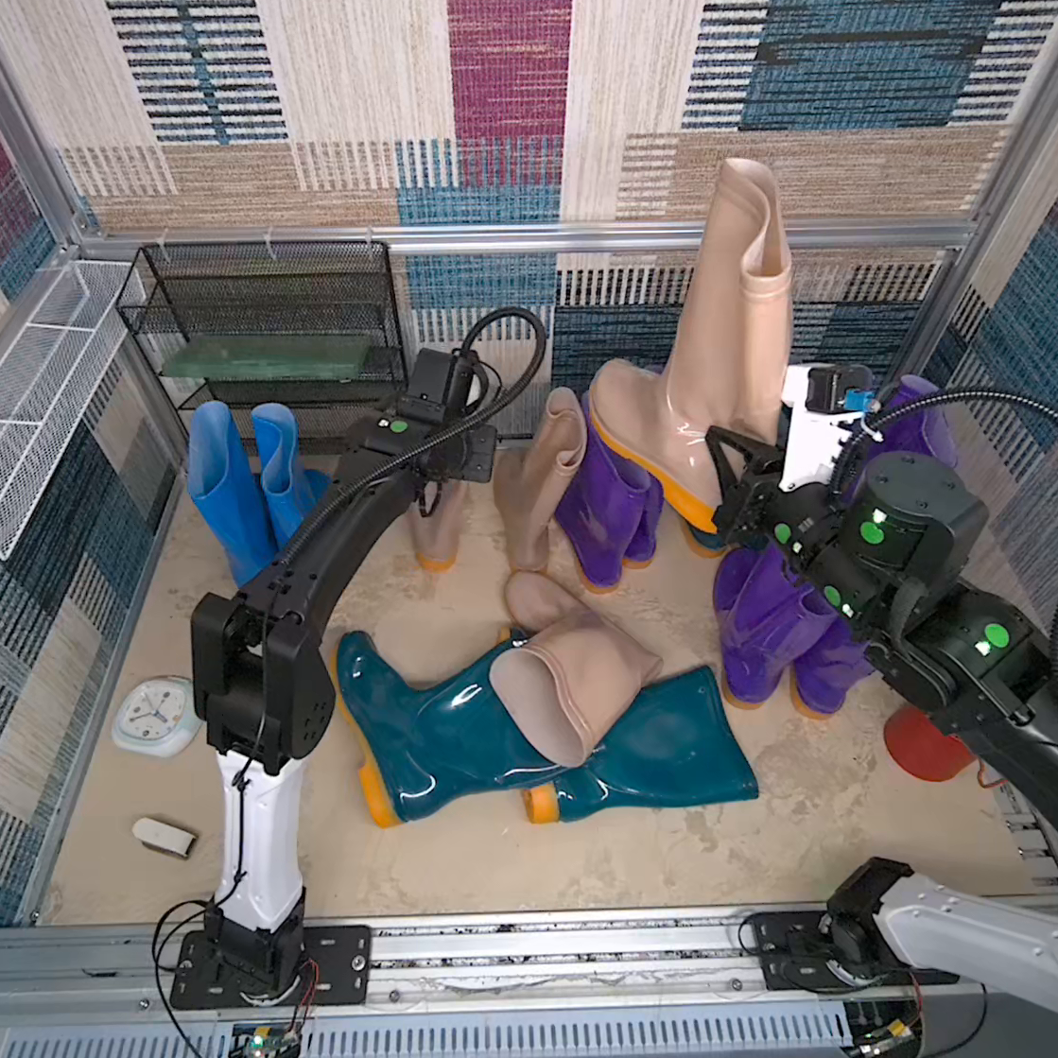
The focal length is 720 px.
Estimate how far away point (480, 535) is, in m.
1.11
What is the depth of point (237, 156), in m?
0.88
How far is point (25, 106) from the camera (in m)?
0.83
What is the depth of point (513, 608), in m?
1.00
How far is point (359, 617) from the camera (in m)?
1.02
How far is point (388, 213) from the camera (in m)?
0.95
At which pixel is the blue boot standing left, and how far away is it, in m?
(220, 479), 0.826 m
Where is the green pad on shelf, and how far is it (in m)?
(199, 356), 0.997 m
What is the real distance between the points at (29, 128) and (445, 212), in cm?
48.9
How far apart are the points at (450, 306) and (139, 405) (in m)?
0.52
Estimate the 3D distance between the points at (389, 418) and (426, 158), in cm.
41.9
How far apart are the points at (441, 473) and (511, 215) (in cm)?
45.3
